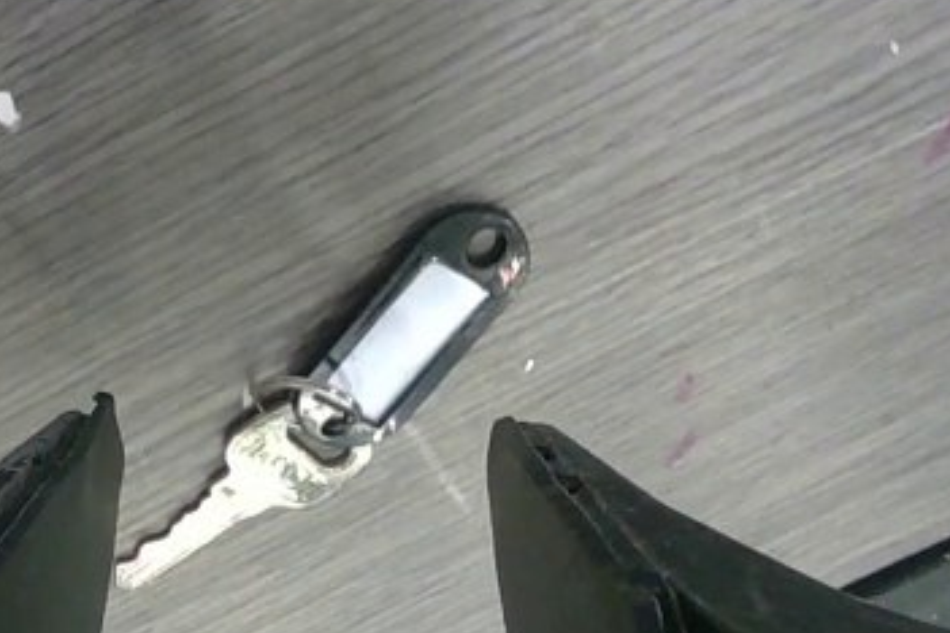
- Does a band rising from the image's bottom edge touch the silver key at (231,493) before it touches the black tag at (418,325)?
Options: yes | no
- yes
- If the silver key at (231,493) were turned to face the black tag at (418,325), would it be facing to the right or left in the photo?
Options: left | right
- right
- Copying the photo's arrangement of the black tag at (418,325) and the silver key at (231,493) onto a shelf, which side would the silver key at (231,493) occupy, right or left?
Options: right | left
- left
